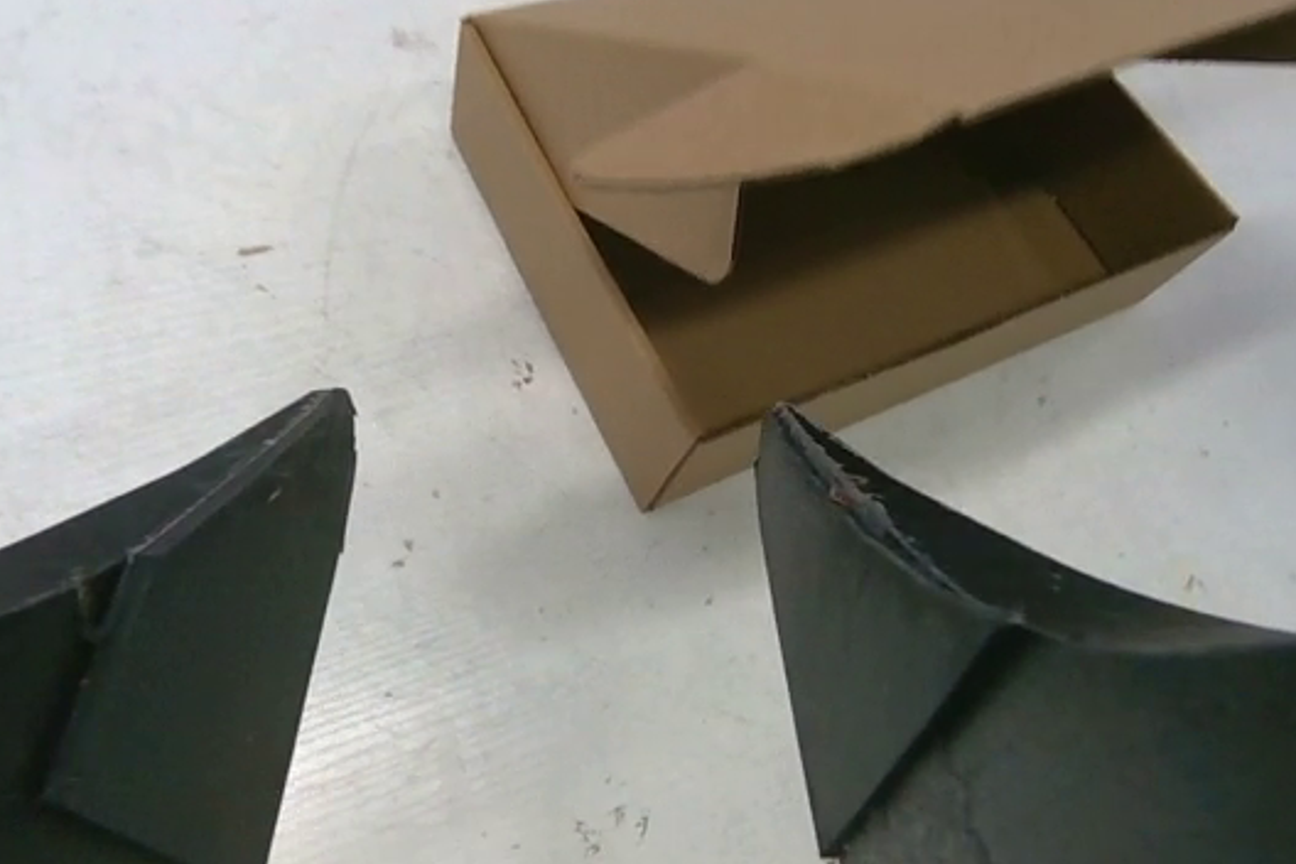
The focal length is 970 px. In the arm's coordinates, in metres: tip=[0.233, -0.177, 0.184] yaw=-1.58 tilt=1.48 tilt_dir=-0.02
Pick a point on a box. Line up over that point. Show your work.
Box: at (963, 177)
Where the gripper would land: (455, 684)
Offset right in the image ≈ 0.214 m
Offset up in the image ≈ 0.237 m
Image right, in the arm's axes = (cos(yaw), sin(yaw)) = (cos(-1.58), sin(-1.58)) = (-0.009, -1.000)
Image up, in the arm's axes = (-sin(yaw), cos(yaw)) = (1.000, -0.009)
Move = offset right × image right + offset up × image up = 0.214 × (-0.009, -1.000) + 0.237 × (1.000, -0.009) = (0.235, -0.216) m
New position = tip + move = (0.233, -0.177) + (0.235, -0.216) = (0.468, -0.393) m
Distance to move = √(0.235² + (-0.216)²) = 0.319 m
Lined up before the move (within 0.02 m)? 0.319 ≥ 0.02, so no
